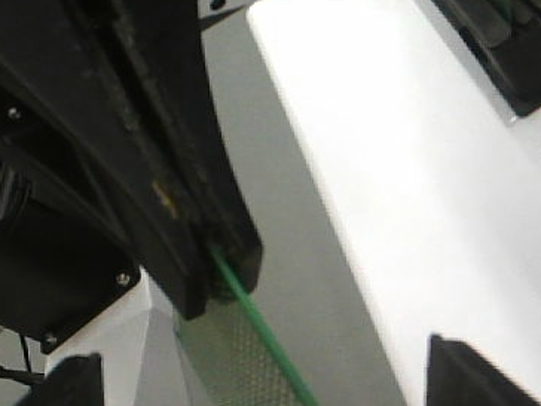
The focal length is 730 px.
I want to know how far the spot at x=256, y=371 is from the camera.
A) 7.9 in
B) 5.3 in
B
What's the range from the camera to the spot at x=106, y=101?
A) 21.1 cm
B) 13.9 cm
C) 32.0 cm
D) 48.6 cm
B
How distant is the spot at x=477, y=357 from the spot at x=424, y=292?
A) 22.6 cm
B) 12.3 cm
A
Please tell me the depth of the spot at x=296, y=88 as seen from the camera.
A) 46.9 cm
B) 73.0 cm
A
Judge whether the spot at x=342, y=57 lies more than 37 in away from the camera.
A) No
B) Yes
A
